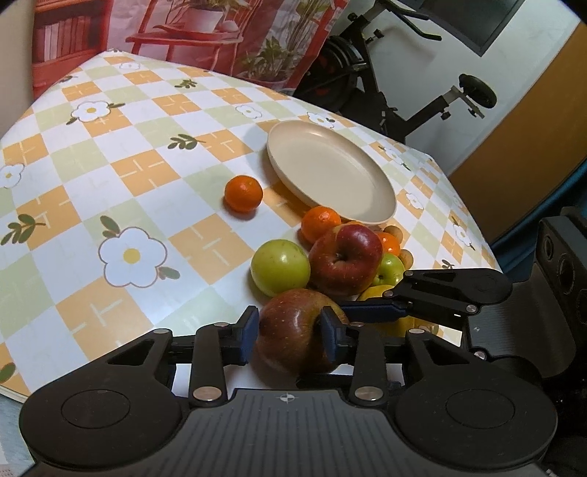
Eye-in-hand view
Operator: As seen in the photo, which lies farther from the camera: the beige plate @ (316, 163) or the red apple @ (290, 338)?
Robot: beige plate
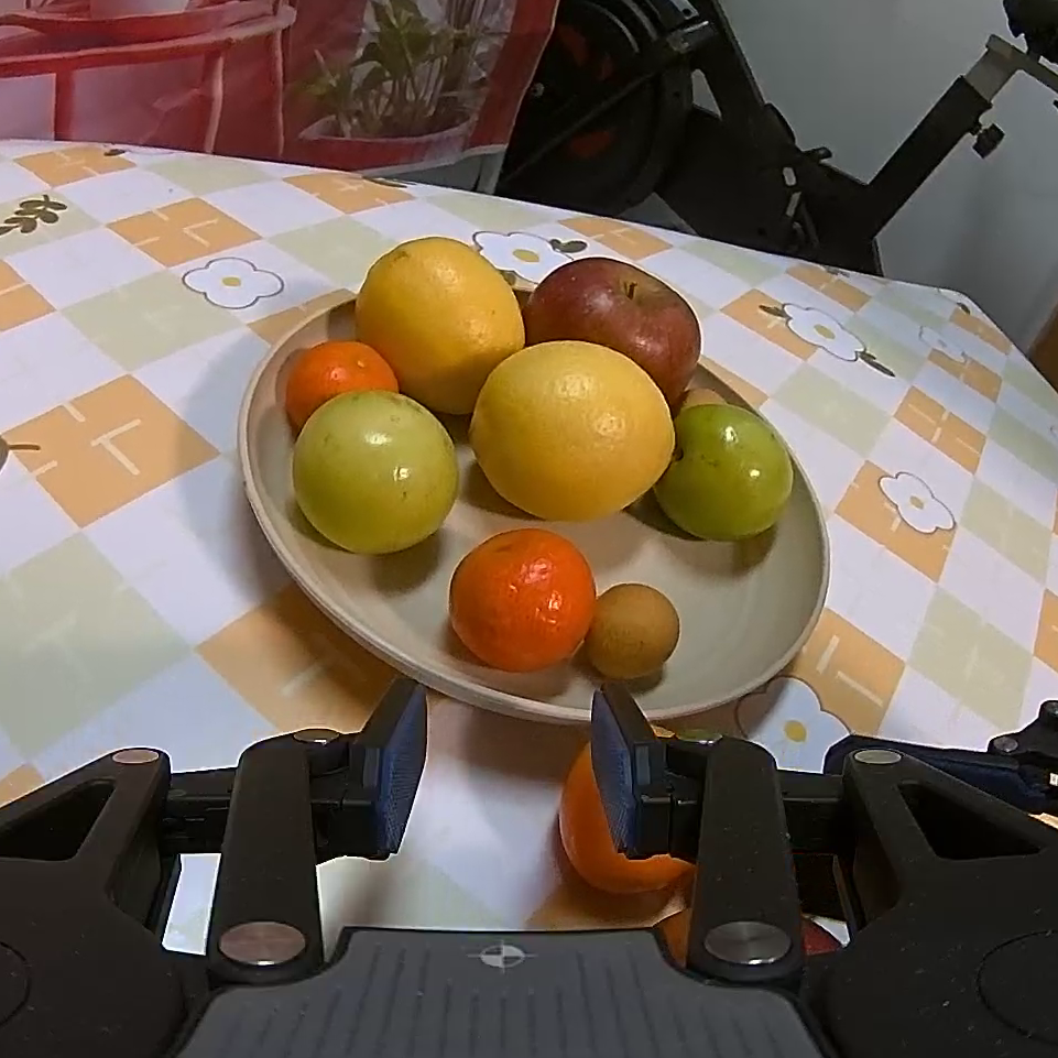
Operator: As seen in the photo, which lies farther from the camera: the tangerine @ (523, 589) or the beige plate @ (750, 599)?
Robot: beige plate
